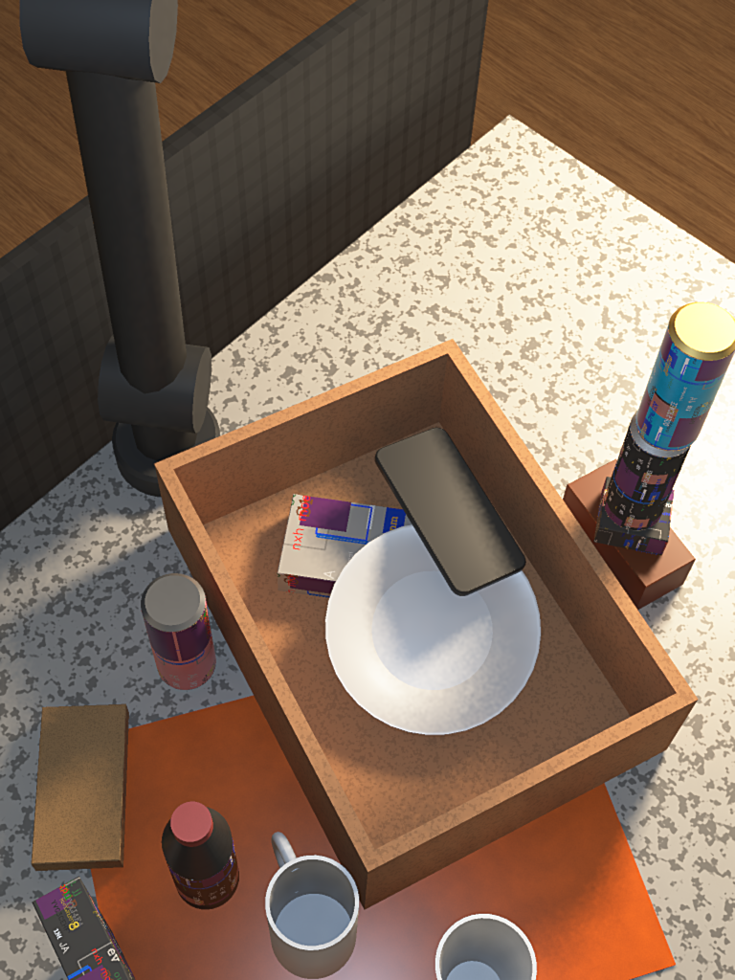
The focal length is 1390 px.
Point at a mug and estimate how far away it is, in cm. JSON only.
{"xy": [311, 912], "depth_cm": 113.8}
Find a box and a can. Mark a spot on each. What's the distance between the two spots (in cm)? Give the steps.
Box: pixel (81, 788), depth ≈ 116.6 cm
Can: pixel (686, 375), depth ≈ 103.0 cm
Offset in the image plane ≈ 58.2 cm
Depth offset = 116.6 - 103.0 = 13.6 cm
Total distance = sqrt(offset in the image plane^2 + depth offset^2) = sqrt(58.2^2 + 13.6^2) = 59.8 cm
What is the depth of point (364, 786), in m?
1.193
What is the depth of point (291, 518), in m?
1.281
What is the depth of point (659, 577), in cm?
124.7
